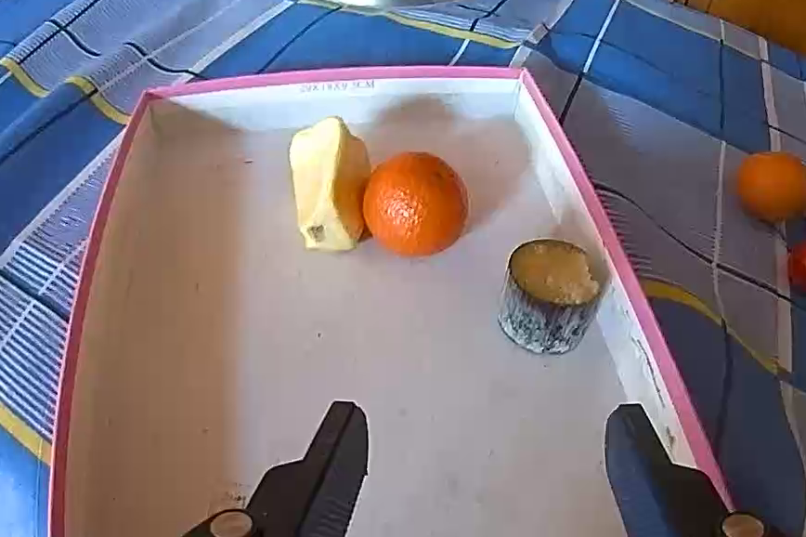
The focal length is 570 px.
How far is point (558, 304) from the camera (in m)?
0.186
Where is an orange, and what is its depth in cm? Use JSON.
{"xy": [413, 193], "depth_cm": 19.8}
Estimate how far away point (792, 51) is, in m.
0.479
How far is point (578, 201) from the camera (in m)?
0.223
